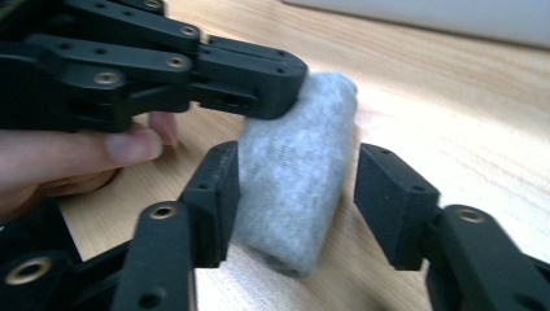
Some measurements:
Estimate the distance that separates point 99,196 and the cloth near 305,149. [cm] ~13.6 centimetres
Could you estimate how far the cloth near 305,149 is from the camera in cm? ~9.1 centimetres
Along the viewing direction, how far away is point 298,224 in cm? ~8.0 centimetres
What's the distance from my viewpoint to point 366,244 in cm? ~10.7 centimetres
